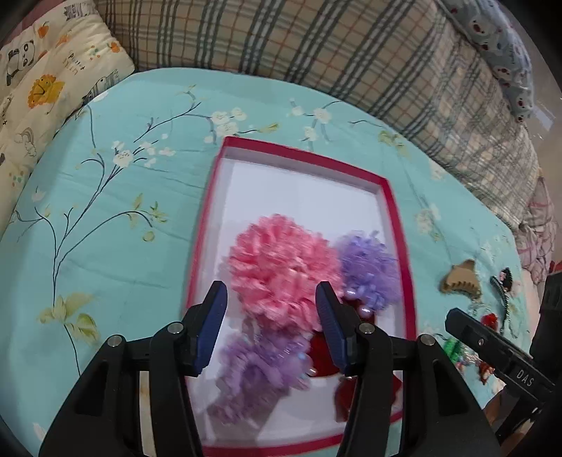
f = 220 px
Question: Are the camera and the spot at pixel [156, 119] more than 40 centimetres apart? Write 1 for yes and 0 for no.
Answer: 0

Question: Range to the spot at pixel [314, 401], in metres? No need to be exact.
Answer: Roughly 0.14 metres.

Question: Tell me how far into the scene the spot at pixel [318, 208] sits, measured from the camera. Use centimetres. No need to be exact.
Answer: Roughly 23 centimetres.

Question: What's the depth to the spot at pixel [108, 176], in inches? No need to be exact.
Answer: Roughly 7 inches.

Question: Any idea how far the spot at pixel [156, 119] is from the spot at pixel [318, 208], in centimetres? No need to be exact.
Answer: Roughly 22 centimetres.

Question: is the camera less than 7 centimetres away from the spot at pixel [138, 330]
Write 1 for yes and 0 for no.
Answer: 0

